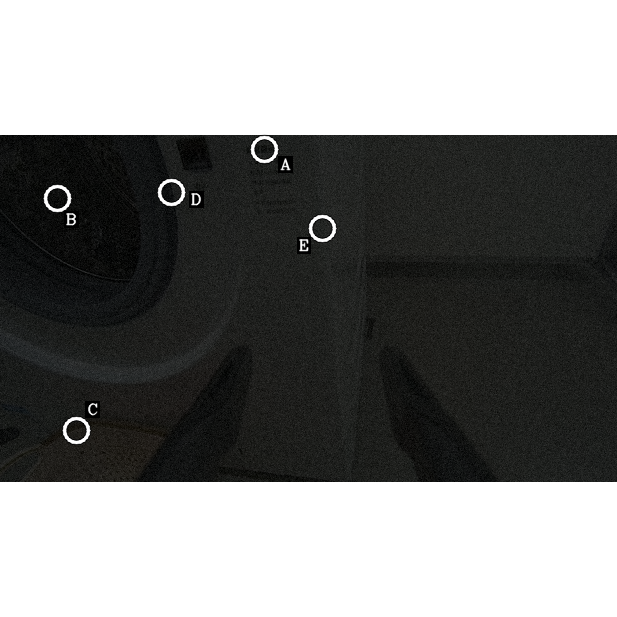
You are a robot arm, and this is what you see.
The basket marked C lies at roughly 0.446m from the camera.
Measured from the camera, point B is 0.600m away.
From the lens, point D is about 0.276m away.
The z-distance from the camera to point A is 0.230m.
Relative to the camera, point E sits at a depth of 0.253m.
